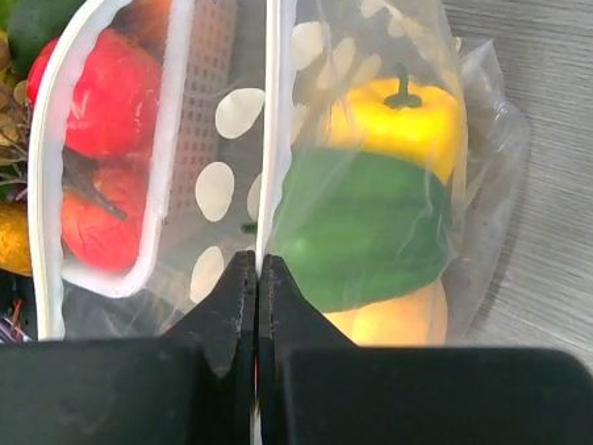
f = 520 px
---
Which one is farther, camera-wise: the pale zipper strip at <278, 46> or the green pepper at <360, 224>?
green pepper
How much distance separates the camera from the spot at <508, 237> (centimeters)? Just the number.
31.6
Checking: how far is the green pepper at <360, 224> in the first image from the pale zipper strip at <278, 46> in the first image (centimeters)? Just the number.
12.3
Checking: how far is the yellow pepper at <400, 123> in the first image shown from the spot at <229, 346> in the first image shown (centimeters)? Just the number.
20.3
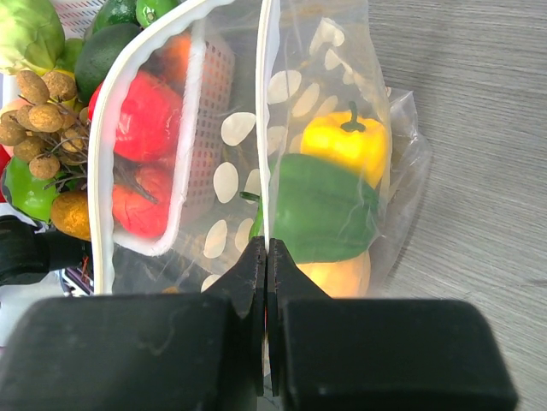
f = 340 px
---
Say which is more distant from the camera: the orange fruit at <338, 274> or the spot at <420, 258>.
spot at <420, 258>
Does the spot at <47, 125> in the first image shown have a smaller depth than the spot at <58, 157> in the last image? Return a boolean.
true
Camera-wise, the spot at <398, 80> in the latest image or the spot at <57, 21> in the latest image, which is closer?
spot at <398, 80> in the latest image
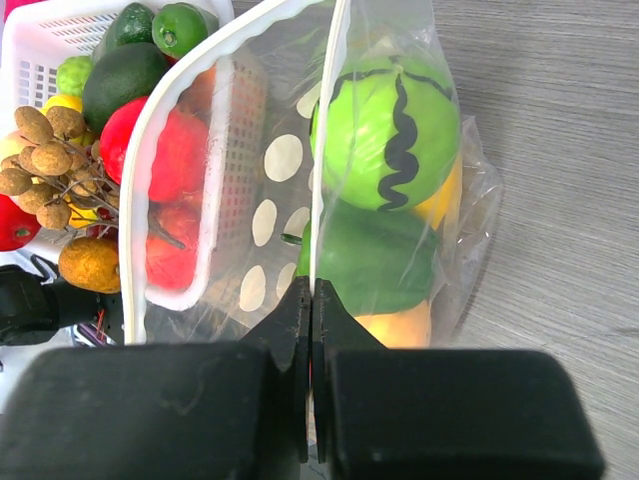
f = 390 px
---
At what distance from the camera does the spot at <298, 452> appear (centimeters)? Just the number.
7.9
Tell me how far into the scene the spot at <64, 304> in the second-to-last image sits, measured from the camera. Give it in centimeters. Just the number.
3.4
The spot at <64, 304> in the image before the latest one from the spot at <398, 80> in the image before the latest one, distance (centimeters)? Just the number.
33.1
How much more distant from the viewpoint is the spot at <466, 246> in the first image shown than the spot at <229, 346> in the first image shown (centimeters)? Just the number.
24.2
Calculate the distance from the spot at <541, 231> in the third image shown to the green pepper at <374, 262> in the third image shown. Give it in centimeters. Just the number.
14.7
